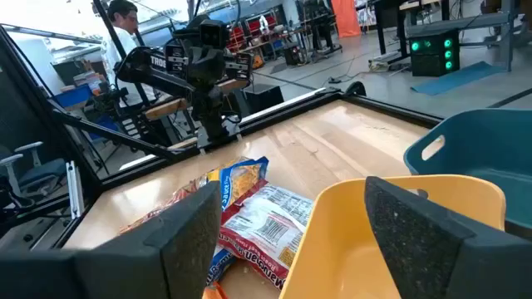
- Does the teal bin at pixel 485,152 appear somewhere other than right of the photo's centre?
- no
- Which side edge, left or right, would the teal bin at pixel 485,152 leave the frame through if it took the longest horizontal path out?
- left
